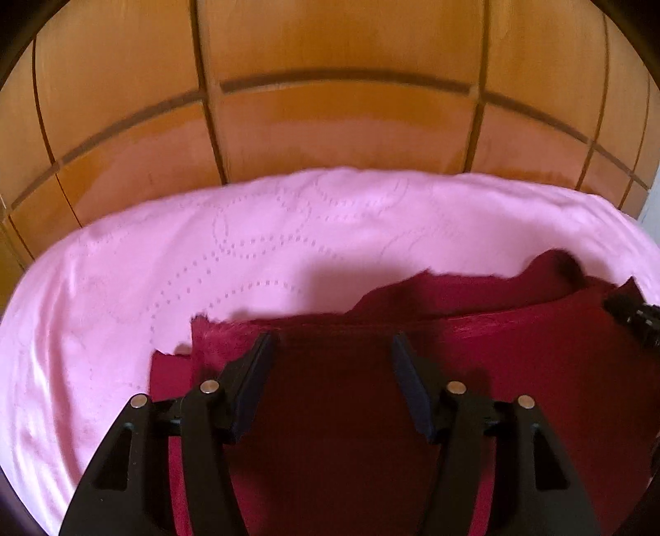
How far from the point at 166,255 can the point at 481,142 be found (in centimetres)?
46.6

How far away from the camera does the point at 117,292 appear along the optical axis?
0.188 metres

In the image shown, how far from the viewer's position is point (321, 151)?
0.324 meters

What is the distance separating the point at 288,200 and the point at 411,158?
0.211 metres

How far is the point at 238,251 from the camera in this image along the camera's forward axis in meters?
0.216

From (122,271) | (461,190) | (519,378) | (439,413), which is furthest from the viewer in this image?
(461,190)

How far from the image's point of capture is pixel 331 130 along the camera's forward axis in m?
0.303

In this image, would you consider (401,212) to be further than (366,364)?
Yes

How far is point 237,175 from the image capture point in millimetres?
336

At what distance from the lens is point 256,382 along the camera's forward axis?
0.091 metres

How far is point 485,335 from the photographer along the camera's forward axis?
13.9 centimetres

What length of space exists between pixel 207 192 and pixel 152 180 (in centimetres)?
13.1

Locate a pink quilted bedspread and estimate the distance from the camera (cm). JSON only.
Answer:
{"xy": [124, 309], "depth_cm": 17.5}

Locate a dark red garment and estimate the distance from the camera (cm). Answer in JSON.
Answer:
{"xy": [515, 371], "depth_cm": 12.2}

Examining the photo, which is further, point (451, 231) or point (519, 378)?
point (451, 231)

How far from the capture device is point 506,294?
16.4 centimetres

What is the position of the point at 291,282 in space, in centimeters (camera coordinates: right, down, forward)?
(-2.8, 0.8, 18.7)

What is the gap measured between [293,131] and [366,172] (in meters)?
0.112

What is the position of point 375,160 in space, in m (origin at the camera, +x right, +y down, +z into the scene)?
(0.069, -0.166, 0.342)
